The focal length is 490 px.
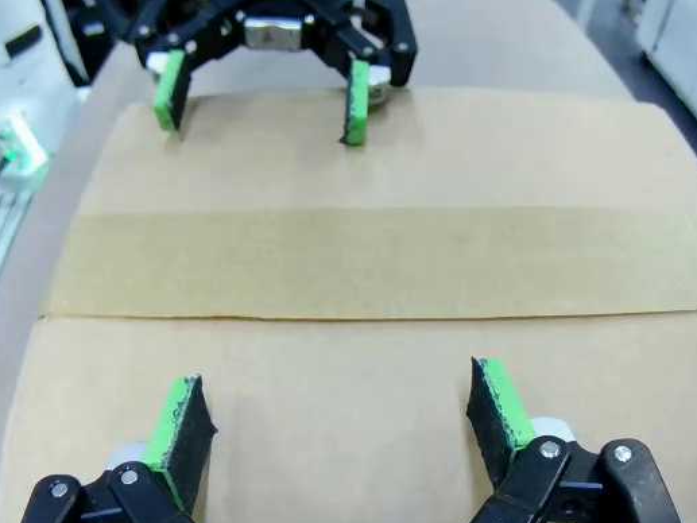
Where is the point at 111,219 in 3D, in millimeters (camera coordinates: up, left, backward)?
(19, 106, -203)

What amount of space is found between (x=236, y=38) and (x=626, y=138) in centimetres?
22.9

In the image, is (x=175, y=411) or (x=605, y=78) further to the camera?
(x=605, y=78)

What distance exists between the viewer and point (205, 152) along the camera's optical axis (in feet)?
0.756

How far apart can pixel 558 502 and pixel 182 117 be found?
0.807ft

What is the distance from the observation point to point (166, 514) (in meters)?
0.079

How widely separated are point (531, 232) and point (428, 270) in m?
0.052

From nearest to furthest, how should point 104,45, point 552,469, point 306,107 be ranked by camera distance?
1. point 552,469
2. point 306,107
3. point 104,45

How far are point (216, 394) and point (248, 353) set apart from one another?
0.72 inches

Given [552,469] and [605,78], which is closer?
[552,469]

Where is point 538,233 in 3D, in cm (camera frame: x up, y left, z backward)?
(1.2, -8.2, -20.1)

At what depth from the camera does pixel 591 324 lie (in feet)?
0.566

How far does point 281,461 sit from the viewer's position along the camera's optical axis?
0.140 meters

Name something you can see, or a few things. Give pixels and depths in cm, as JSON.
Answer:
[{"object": "box", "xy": [359, 256], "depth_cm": 19.2}]

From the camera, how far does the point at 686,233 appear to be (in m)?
0.203

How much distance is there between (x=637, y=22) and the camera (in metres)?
2.460

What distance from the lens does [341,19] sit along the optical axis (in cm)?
23.2

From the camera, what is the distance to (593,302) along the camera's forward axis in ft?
0.587
